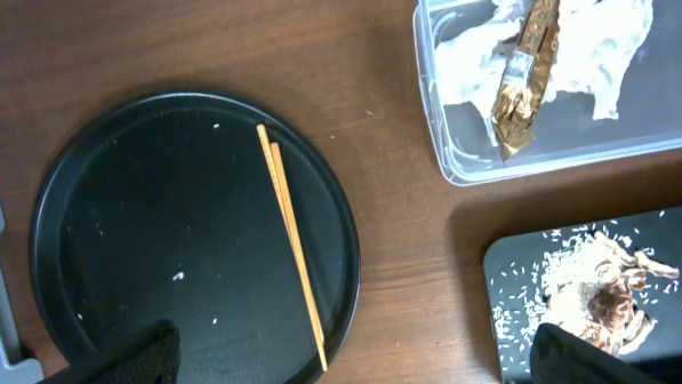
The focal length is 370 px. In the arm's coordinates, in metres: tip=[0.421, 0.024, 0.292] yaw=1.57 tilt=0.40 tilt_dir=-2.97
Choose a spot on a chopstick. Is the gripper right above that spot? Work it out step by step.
Chopstick: pixel (271, 150)
Where the gripper would land: (374, 228)
Gap right in the picture: about -0.108 m
Gap up in the picture: about 0.081 m
Picture right, in the arm's axes = (cos(yaw), sin(yaw)) = (cos(1.57), sin(1.57)) = (0.001, 1.000)
Picture up, in the arm's axes = (-sin(yaw), cos(yaw)) = (-1.000, 0.001)
Move = gap right * picture right + gap up * picture up = -0.108 * (0.001, 1.000) + 0.081 * (-1.000, 0.001) = (-0.081, -0.108) m
New position = tip + move = (0.421, 0.024) + (-0.081, -0.108) = (0.340, -0.084) m
Distance to move = sqrt((-0.081)^2 + (-0.108)^2) = 0.135 m
Lined up (within 0.02 m)? 0.135 >= 0.02, so no
